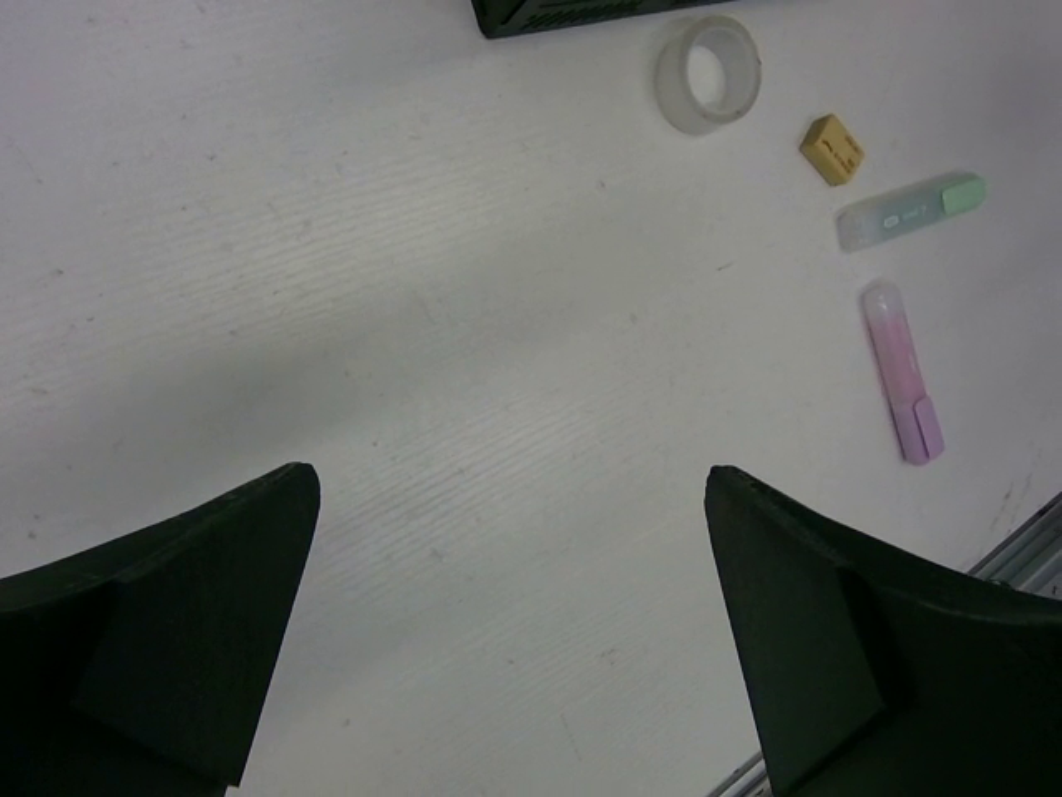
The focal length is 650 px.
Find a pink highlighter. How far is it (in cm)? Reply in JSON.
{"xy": [916, 422], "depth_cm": 39.3}
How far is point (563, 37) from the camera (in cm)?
28.5
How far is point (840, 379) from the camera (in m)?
0.380
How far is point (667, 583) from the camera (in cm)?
33.8
